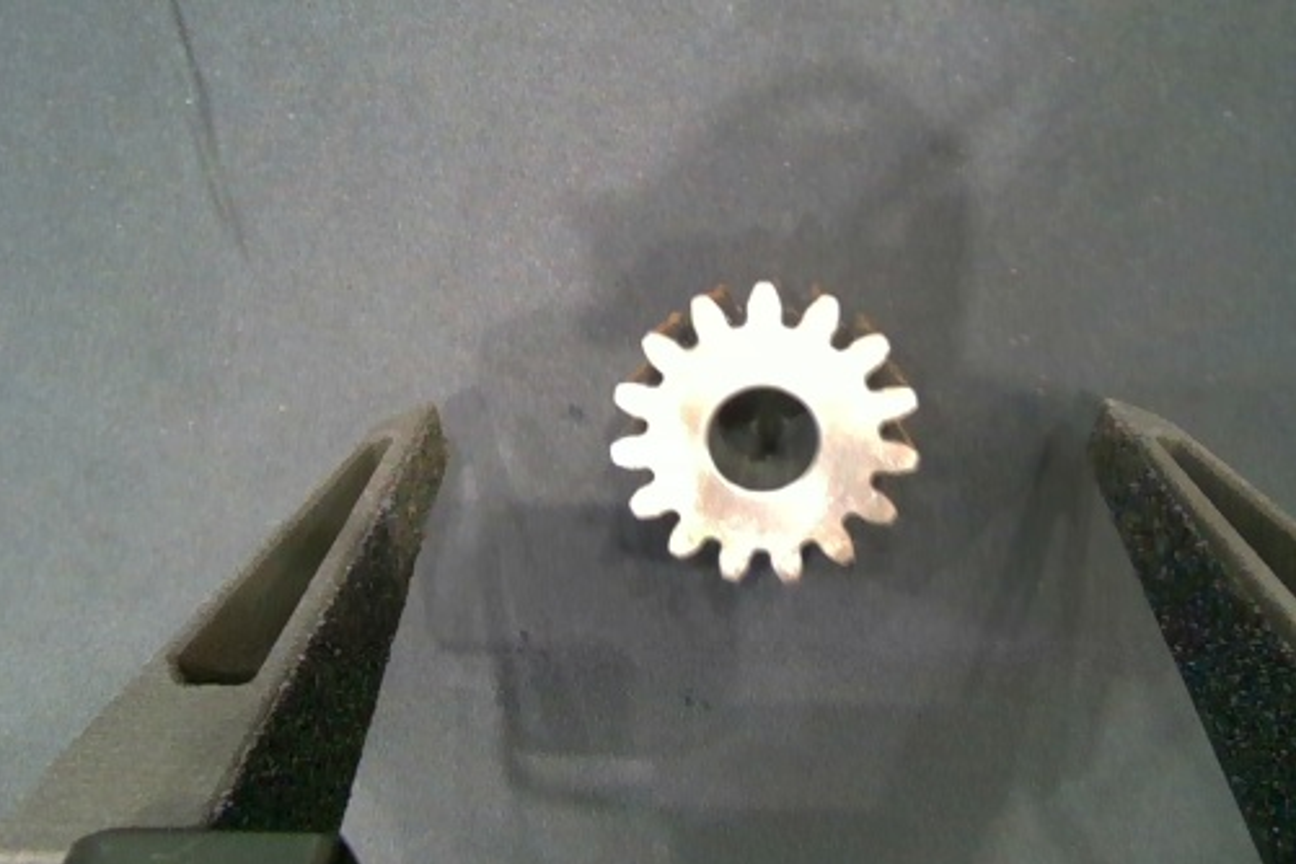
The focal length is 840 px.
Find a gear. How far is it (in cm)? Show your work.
Position in the image: (761, 363)
Opposite edges: (764, 283), (764, 549)
Size in the image = 549 - 283 = 266 px
Physical size ≈ 3.6 cm
Distance from the camera = focal length · physical size / size in the image = 840 · 3.6 / 266 = 11.4 cm
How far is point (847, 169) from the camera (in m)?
0.126
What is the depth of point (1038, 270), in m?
0.127
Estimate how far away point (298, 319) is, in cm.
14.2
